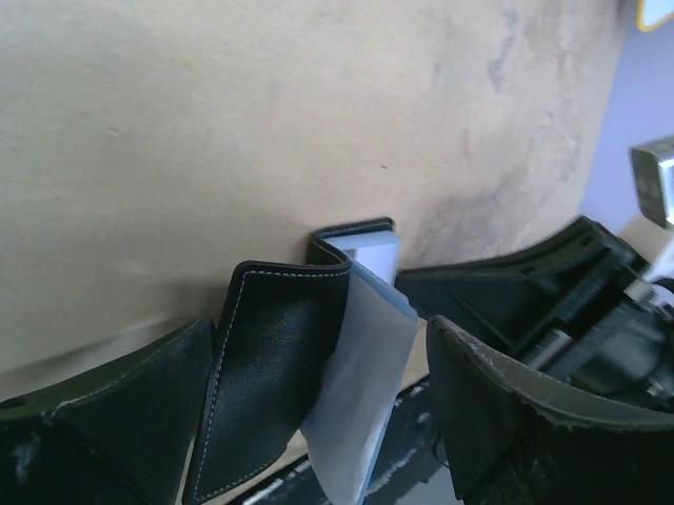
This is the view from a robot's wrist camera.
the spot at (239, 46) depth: 6 inches
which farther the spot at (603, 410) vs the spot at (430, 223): The spot at (430, 223)
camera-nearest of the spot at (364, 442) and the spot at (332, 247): The spot at (364, 442)
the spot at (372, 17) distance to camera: 8 inches
